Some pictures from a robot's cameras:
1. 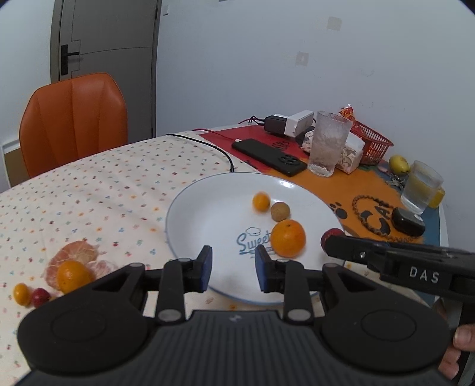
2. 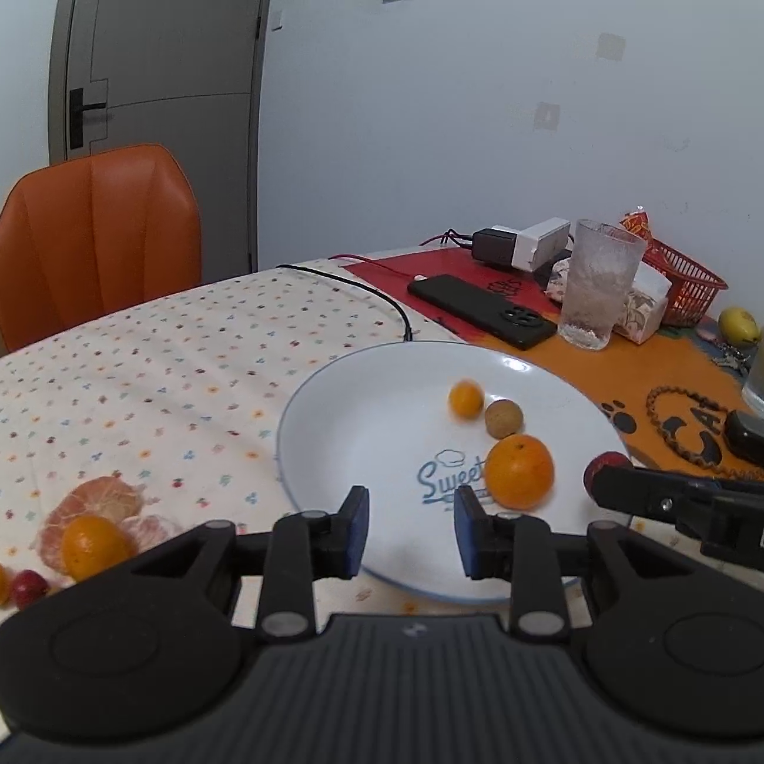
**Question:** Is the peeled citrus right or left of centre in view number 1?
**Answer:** left

